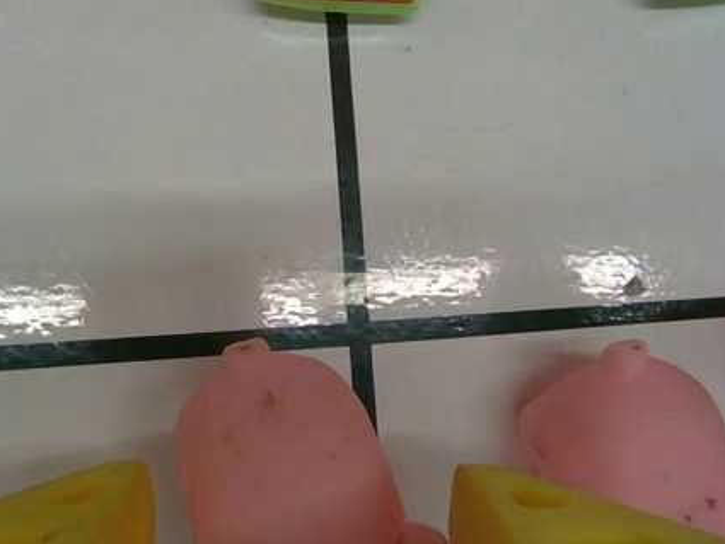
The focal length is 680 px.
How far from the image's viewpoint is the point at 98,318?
0.350 ft

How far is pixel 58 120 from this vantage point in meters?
0.11

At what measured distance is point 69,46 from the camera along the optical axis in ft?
0.35

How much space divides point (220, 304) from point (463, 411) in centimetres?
4.7

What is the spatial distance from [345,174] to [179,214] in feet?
0.10

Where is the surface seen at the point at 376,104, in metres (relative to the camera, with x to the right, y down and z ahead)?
(0.002, -0.030, 0.122)

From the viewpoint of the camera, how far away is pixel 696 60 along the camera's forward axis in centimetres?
14.1

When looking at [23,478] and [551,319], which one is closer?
[23,478]

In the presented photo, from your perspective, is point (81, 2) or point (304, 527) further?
point (81, 2)

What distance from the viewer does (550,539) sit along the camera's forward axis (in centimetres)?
7.3

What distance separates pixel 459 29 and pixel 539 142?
0.086 feet

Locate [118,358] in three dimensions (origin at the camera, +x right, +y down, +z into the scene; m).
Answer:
(-0.040, 0.014, 0.107)

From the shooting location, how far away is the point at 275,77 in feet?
0.39

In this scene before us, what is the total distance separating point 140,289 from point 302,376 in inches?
1.30

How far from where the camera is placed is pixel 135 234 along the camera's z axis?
4.30 inches

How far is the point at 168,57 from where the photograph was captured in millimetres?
113
